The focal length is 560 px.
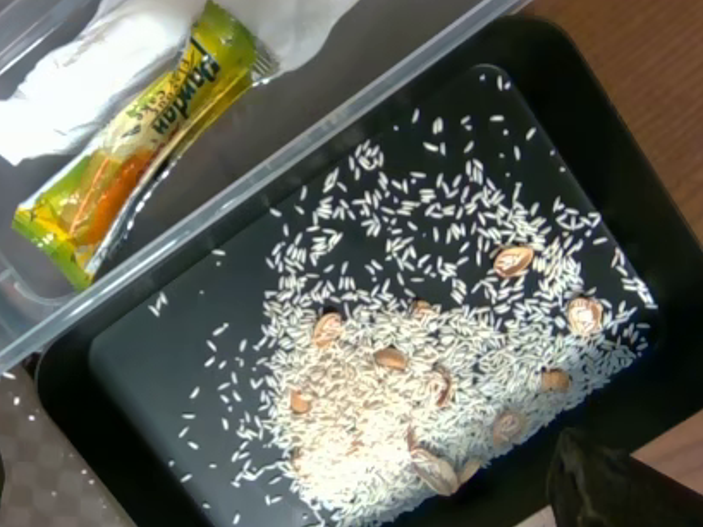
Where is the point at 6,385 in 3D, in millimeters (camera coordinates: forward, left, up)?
(261, 176, -63)

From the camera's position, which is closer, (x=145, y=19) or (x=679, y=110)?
(x=145, y=19)

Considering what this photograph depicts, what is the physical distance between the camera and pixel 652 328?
0.971 feet

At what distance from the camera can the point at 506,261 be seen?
0.284 meters

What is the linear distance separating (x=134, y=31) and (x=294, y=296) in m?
0.139

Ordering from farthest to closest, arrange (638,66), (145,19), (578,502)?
1. (638,66)
2. (145,19)
3. (578,502)

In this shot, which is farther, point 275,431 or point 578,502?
point 275,431

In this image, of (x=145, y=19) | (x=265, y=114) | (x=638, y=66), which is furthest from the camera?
(x=638, y=66)

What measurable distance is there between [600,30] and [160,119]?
0.207 metres

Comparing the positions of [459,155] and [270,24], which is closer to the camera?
[270,24]

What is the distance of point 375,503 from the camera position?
29.0 cm

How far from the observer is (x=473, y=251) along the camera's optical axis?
28.1 centimetres

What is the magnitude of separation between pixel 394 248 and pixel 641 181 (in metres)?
0.107

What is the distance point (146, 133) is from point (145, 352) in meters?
0.109

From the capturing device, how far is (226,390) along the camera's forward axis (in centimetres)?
27.5

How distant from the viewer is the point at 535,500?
27.1 centimetres

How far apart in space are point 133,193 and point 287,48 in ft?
0.305

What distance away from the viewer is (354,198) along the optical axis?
0.272 metres

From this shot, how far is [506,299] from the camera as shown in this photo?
286 mm

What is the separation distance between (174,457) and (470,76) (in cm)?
23.7

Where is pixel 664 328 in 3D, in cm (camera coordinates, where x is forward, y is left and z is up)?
(29.6, -15.1, -3.2)

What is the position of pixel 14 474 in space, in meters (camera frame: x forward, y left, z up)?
(0.266, 0.176, -0.111)

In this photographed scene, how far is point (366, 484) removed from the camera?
288 millimetres
